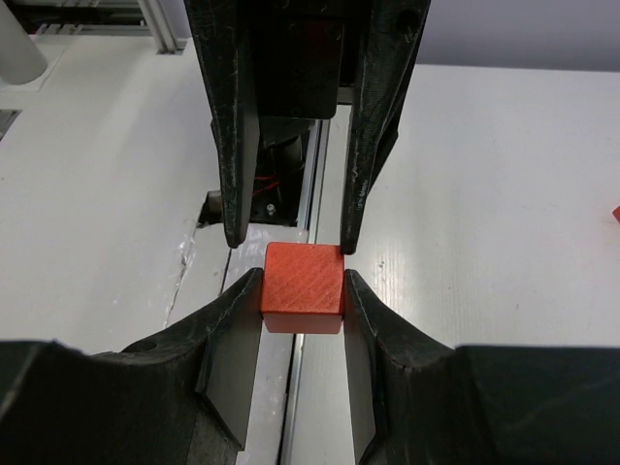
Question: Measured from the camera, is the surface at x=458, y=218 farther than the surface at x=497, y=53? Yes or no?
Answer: no

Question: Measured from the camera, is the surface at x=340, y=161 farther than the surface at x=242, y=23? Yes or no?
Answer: yes

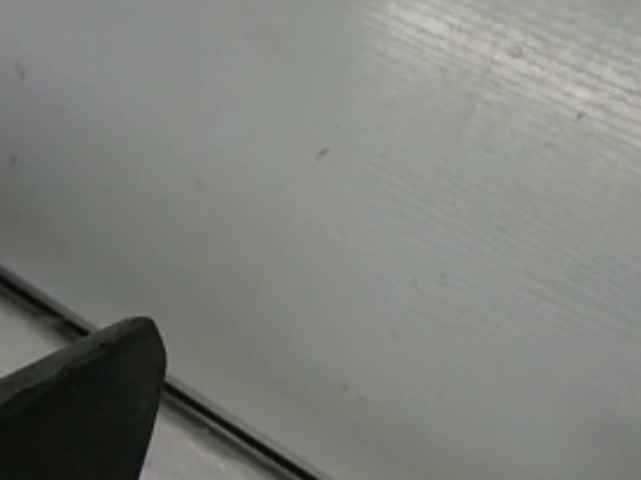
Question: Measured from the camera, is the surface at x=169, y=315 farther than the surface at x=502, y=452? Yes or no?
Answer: yes

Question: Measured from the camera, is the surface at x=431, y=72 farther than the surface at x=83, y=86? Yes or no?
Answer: no

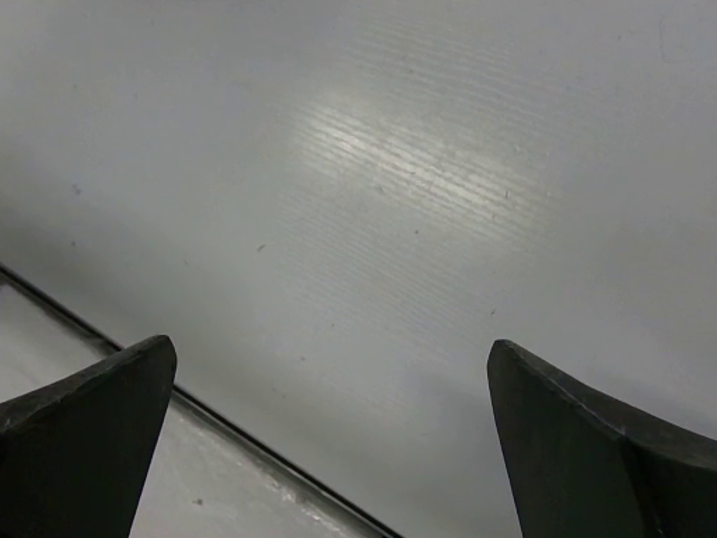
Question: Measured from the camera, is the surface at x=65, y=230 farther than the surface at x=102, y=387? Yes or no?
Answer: yes

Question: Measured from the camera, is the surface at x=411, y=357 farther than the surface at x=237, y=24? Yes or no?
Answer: no

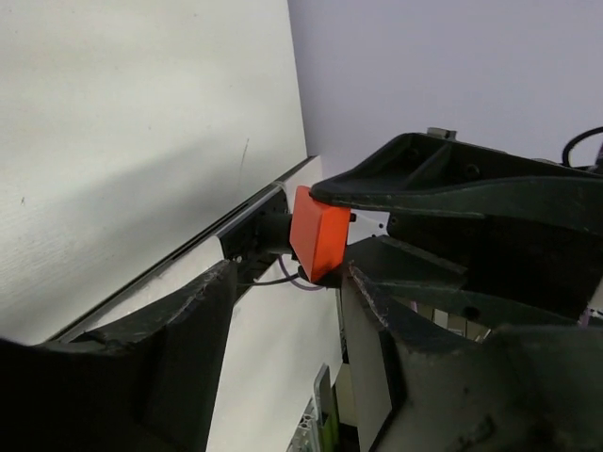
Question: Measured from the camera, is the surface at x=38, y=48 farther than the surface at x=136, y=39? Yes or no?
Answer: no

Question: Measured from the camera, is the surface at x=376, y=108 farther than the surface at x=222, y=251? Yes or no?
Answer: yes

